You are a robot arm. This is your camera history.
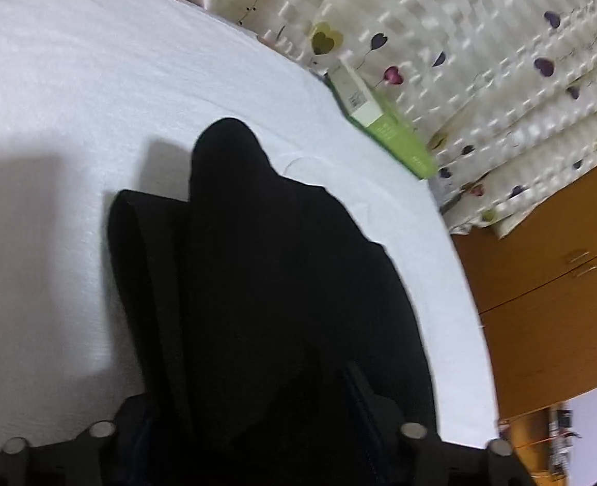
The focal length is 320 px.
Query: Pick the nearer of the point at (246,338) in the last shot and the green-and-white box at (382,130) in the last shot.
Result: the point at (246,338) in the last shot
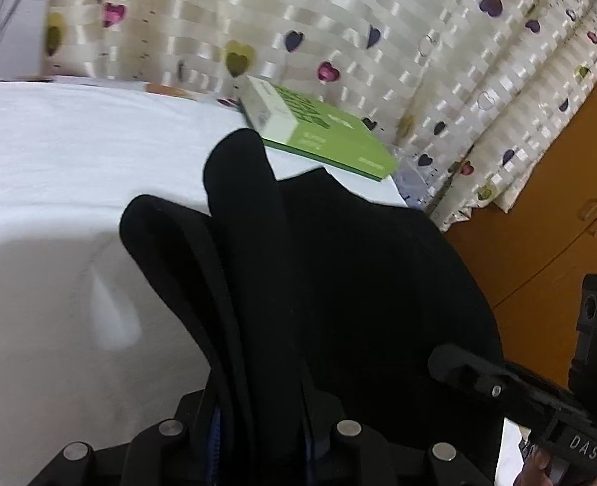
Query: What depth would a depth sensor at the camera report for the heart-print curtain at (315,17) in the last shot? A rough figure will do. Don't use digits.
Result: forty-seven centimetres
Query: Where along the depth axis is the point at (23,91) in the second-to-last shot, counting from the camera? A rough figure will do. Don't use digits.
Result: eleven centimetres
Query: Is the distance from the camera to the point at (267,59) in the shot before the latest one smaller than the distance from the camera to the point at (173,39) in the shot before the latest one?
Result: no
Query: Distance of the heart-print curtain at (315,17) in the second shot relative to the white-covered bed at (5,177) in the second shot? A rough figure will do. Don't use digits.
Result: fifty-three centimetres
